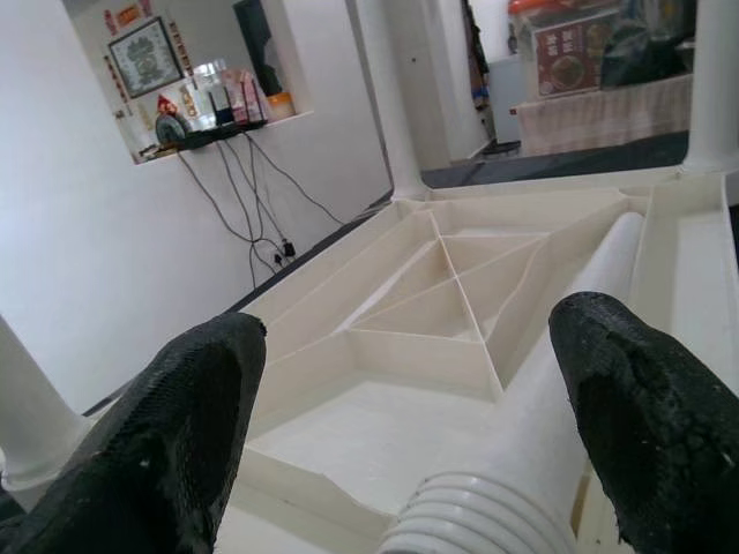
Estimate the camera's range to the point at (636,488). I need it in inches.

approximately 2.7 inches

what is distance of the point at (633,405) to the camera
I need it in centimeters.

approximately 6.9 centimeters

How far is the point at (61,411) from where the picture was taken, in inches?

approximately 11.8 inches

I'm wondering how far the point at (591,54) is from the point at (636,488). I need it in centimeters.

approximately 138.1 centimeters

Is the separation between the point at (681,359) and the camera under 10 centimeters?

yes

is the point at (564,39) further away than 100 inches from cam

no

